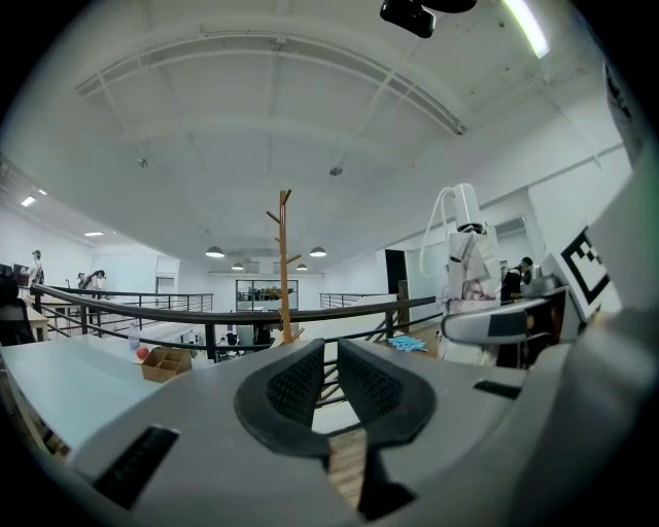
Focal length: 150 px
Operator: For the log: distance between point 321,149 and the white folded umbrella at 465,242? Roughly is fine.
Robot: Around 11 feet.
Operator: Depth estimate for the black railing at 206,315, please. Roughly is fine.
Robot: Around 3 feet.
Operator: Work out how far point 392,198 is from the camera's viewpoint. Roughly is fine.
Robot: Around 12 feet.
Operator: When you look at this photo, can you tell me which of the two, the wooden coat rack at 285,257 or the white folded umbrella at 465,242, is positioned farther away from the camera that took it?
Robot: The wooden coat rack.
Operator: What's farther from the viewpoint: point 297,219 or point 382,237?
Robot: Point 297,219.
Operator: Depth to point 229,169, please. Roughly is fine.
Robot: Around 9 feet.
